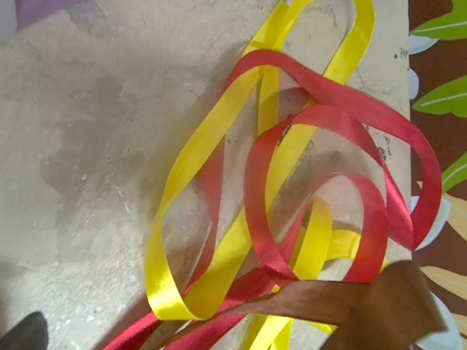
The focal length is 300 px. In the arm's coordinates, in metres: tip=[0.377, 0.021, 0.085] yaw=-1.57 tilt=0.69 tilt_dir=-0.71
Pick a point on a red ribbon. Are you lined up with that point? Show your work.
Red ribbon: at (346, 121)
Spot straight below the gripper: (132, 265)
Error right in the picture ≈ 0.144 m
Error up in the picture ≈ 0.079 m
Picture right, in the arm's axes = (cos(yaw), sin(yaw)) = (cos(-1.57), sin(-1.57)) = (0.001, -1.000)
Picture up, in the arm's axes = (-sin(yaw), cos(yaw)) = (1.000, 0.001)
Move = error right · picture right + error up · picture up = 0.144 · (0.001, -1.000) + 0.079 · (1.000, 0.001) = (0.079, -0.144) m
Target = tip + move = (0.377, 0.021) + (0.079, -0.144) = (0.456, -0.123) m
Distance to move = √(0.079² + (-0.144)²) = 0.164 m
Lined up (within 0.02 m)? 0.164 ≥ 0.02, so no
